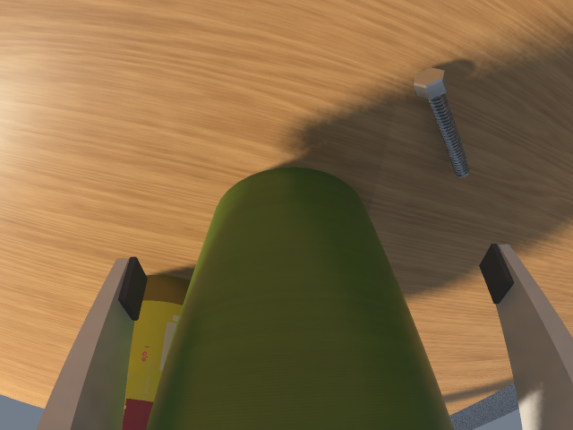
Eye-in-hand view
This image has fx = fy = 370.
How far does the camera sit from the cup at (295, 320)?
7.8 centimetres

Where along the depth axis is the bolt at (434, 90), counting from the camera?
9.7 centimetres

depth from camera for the point at (464, 351)
26.6 centimetres

I'd like the distance from the camera to the point at (216, 201).
14.0 centimetres

Looking at this photo, is the point at (392, 74) farther from the camera than the point at (13, 352)?
No

Assess if the point at (150, 167) is at a larger distance from the camera than the point at (84, 81).
Yes

Give the depth of the point at (406, 98) relative to the camera.
10.9 centimetres

